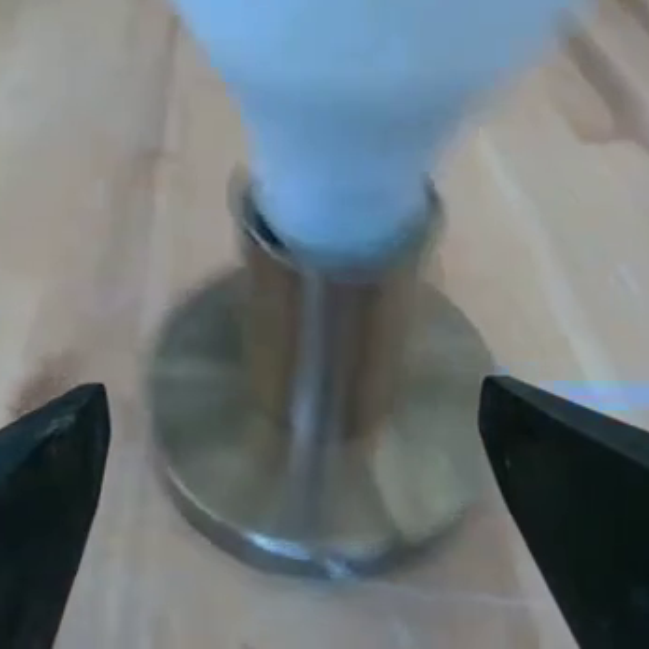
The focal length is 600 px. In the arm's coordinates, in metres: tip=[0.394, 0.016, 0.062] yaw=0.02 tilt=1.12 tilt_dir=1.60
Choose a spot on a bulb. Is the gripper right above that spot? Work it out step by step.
Bulb: at (375, 110)
Spot straight below the gripper: (284, 542)
Gap right in the picture ≈ 0.010 m
Gap up in the picture ≈ 0.019 m
Picture right, in the arm's axes = (cos(yaw), sin(yaw)) = (cos(0.02), sin(0.02)) = (1.000, 0.020)
Picture up, in the arm's axes = (-sin(yaw), cos(yaw)) = (-0.020, 1.000)
Move = gap right · picture right + gap up · picture up = 0.010 · (1.000, 0.020) + 0.019 · (-0.020, 1.000) = (0.010, 0.019) m
New position = tip + move = (0.394, 0.016) + (0.010, 0.019) = (0.404, 0.035) m
Length of the move = √(0.010² + 0.019²) = 0.021 m
Lined up (within 0.02 m)? 0.021 ≥ 0.02, so no
